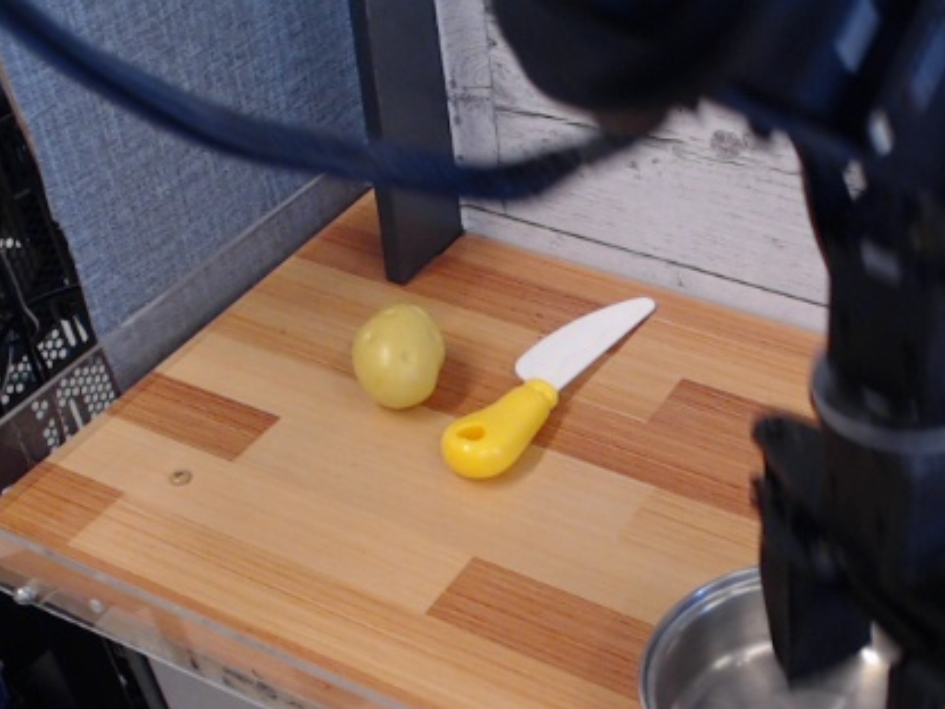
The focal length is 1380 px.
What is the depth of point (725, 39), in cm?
15.8
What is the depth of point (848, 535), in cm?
30.9
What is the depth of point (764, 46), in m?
0.16
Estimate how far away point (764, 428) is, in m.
0.34
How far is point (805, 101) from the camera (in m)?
0.19
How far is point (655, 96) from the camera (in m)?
0.16
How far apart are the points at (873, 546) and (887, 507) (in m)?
0.01
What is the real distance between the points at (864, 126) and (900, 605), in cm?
14.7
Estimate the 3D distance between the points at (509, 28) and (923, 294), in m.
0.10
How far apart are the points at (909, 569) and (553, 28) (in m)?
0.16
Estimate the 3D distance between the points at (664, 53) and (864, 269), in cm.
10.1
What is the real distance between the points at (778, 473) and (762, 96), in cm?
16.9
